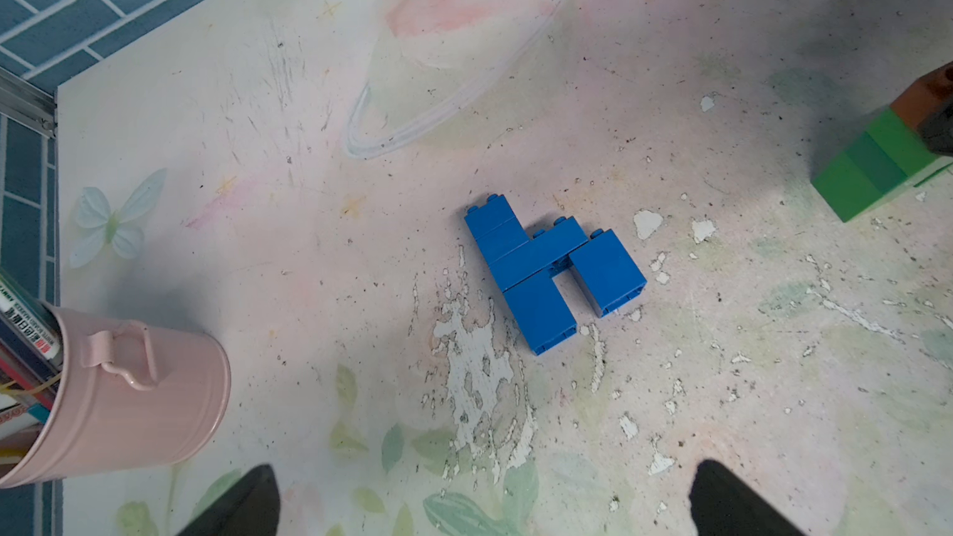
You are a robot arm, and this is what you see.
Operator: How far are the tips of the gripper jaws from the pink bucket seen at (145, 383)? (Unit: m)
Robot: 0.261
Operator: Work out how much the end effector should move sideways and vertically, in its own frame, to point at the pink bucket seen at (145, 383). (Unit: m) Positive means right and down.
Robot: (-0.204, 0.104)
